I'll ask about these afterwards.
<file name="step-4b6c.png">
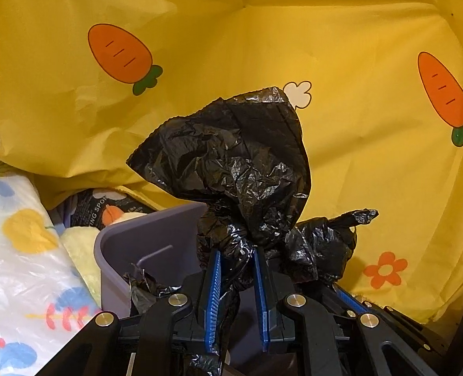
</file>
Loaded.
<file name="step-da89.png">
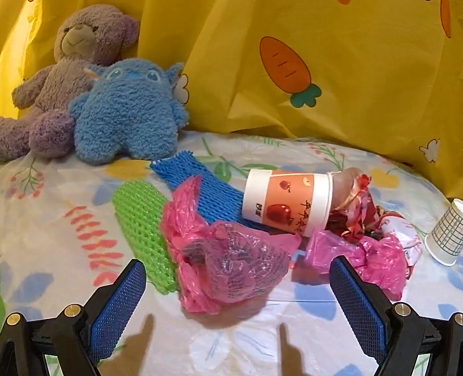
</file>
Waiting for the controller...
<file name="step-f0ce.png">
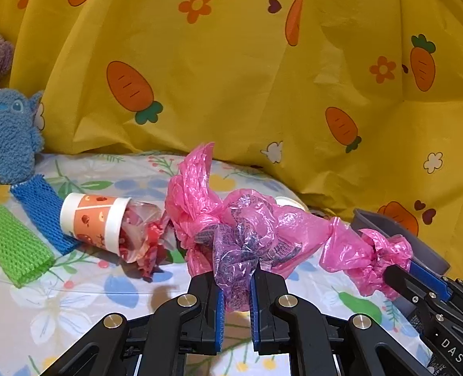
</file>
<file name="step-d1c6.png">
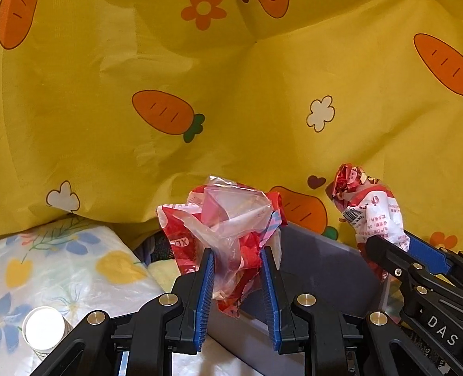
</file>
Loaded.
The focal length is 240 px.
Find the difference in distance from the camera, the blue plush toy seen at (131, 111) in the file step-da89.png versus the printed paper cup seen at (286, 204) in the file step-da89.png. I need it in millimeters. 113
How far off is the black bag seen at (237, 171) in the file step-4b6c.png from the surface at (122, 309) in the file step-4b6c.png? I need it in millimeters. 155
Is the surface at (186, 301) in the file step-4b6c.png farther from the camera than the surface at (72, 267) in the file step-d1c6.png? No
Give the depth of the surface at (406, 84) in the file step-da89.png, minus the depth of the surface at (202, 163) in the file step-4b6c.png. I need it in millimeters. 203
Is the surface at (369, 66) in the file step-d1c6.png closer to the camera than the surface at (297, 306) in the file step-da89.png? No
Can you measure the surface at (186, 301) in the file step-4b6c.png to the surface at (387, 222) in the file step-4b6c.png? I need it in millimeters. 393
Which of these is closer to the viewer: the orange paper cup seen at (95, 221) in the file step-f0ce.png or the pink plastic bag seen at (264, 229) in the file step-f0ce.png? pink plastic bag
